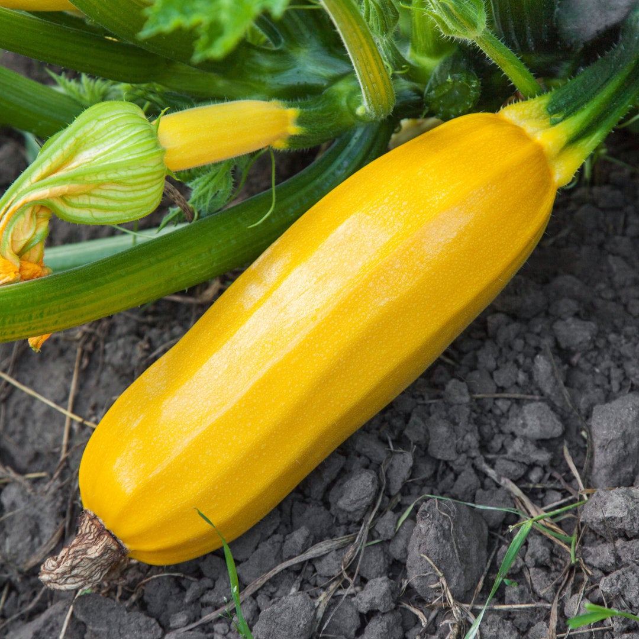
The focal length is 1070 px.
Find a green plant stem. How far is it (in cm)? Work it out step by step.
Pixel: (100, 247)
Opposite edges: (47, 261), (187, 224)
Span in the image = √((187 − 47)² + (261 − 224)²) = 145 px
Real span ≈ 5.9 cm
Distance = focal length × real span / span in the image = 1070 × 5.9 / 145 = 43.5 cm
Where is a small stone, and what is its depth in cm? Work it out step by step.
Pixel: (444, 549)
Opposite edges: (431, 601), (455, 503)
Span in the image = √((455 − 431)² + (601 − 503)²) = 101 px
Real span ≈ 3.3 cm
Distance = focal length × real span / span in the image = 1070 × 3.3 / 101 = 35.0 cm
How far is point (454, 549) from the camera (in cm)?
34.3
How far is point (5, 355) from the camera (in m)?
0.45
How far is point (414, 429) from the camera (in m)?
0.38
